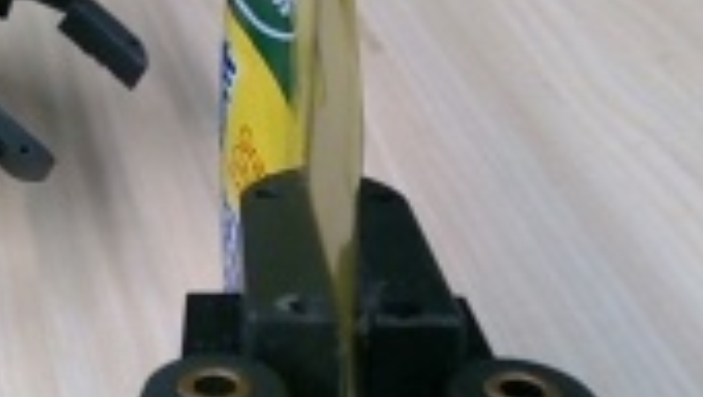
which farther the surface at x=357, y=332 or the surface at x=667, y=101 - the surface at x=667, y=101
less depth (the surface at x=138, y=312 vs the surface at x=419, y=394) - the surface at x=419, y=394
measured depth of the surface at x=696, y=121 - 390 millimetres
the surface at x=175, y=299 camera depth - 356 millimetres
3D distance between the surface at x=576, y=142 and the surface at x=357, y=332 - 323 millimetres
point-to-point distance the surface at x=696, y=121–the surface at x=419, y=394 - 341 millimetres
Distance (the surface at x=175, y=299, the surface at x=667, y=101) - 221 millimetres
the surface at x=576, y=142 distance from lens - 388 millimetres
